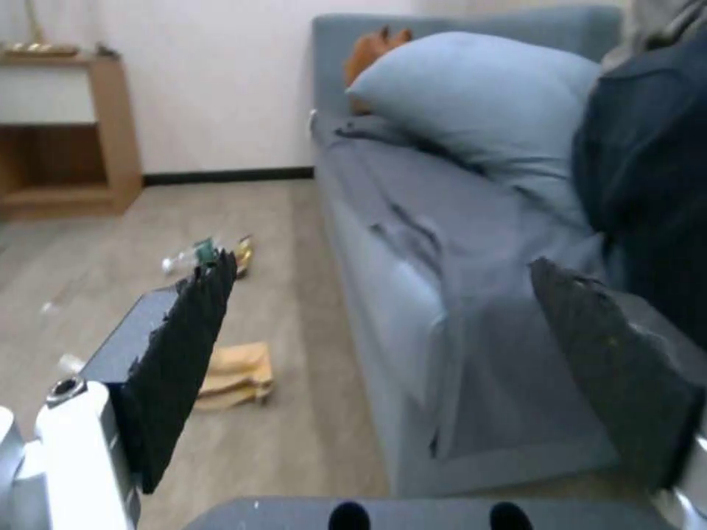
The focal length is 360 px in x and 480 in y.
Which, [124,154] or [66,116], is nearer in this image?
[66,116]

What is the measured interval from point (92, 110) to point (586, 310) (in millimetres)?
1634

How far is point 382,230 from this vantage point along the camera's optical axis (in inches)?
20.45

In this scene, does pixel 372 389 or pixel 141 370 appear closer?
pixel 141 370

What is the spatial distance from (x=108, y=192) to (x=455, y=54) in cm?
134.6

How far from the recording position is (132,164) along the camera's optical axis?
1582 mm

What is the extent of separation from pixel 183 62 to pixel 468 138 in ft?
4.556

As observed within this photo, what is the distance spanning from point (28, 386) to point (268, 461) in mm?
540

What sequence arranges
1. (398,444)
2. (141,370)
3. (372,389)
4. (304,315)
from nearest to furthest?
(141,370) → (398,444) → (372,389) → (304,315)

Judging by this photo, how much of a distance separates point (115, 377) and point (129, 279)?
3.888ft

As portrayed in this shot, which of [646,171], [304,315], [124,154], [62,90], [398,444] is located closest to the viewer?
[646,171]

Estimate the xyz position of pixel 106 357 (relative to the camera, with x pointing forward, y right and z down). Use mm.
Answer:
(70, -49, 13)

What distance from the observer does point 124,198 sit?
1491 millimetres

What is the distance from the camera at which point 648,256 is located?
402 mm

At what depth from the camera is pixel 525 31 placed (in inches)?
45.94

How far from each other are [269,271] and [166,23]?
1.057 metres

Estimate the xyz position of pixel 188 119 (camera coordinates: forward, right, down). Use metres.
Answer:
(1.670, -0.778, -0.515)

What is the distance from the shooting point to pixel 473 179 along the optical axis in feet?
2.411

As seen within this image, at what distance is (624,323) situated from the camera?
0.084 m

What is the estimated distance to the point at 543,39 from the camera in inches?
42.99

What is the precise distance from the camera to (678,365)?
73 mm

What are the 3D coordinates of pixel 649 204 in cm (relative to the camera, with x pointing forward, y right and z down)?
(37.5, 31.1, -4.9)

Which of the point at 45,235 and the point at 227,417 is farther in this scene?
the point at 45,235
